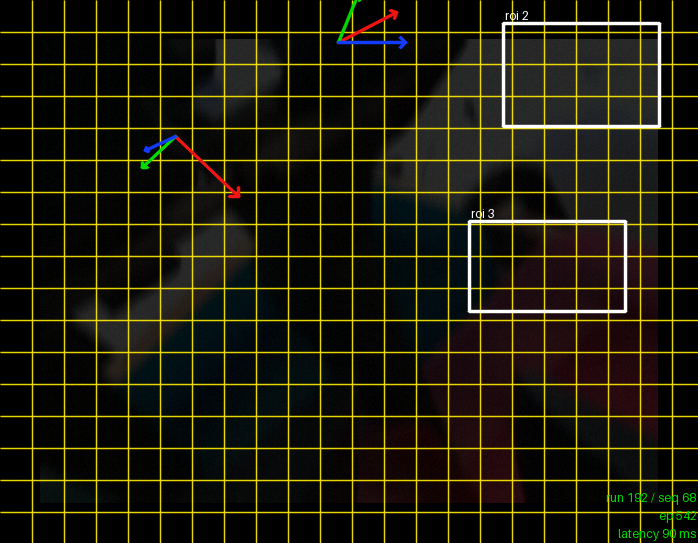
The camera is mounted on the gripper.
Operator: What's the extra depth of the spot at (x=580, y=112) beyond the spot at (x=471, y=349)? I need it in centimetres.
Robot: 179.0 centimeters
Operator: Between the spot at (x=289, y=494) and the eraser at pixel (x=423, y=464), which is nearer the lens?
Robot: the spot at (x=289, y=494)
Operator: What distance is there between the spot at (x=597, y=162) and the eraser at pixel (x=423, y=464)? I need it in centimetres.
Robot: 194.3 centimeters
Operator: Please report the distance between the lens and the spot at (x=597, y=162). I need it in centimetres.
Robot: 186.3 centimeters
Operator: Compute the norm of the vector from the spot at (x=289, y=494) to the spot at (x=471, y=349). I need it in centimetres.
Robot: 25.7 centimeters
